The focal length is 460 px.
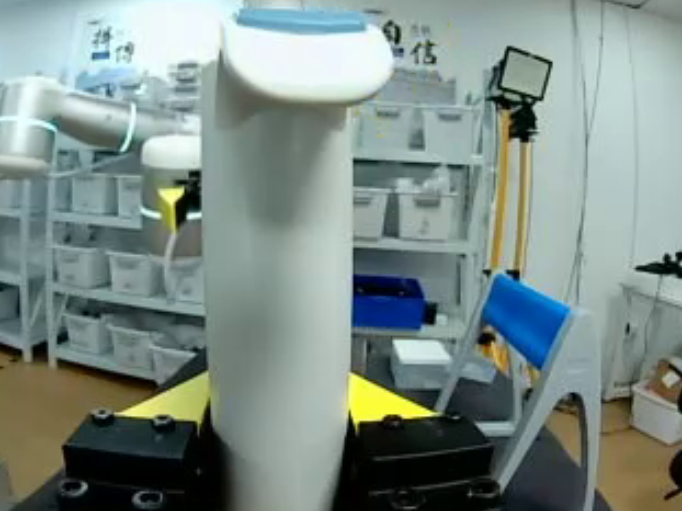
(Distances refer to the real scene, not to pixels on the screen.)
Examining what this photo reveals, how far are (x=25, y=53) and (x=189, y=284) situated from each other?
2.372 meters

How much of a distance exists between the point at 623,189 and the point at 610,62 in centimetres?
85.4

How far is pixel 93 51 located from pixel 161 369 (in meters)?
2.237

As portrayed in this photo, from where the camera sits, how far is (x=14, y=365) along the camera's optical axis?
224.8cm

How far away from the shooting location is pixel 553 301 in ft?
1.514

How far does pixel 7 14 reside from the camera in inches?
105.54

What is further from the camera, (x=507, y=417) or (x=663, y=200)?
(x=663, y=200)

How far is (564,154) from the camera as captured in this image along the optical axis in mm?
2620

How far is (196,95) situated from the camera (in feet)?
7.056

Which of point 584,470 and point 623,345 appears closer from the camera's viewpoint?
point 584,470

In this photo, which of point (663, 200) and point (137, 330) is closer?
point (137, 330)

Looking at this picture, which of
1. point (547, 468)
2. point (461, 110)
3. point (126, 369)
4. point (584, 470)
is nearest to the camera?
point (584, 470)

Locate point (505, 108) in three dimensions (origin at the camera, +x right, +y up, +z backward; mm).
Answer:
(763, 644, -1938)

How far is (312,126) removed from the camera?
7.1 centimetres

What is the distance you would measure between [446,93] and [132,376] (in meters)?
2.520

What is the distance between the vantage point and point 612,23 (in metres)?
2.526

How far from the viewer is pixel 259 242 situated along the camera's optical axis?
2.87 inches

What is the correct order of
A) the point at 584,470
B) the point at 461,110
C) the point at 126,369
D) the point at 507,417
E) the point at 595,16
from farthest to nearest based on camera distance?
the point at 595,16
the point at 126,369
the point at 461,110
the point at 507,417
the point at 584,470

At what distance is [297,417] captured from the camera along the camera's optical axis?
0.075 meters

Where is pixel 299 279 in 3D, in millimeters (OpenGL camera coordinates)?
(-7, -4, -74)

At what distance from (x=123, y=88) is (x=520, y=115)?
6.851ft

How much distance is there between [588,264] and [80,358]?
125.12 inches

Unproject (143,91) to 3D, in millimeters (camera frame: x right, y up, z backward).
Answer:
(-1040, 868, -2187)
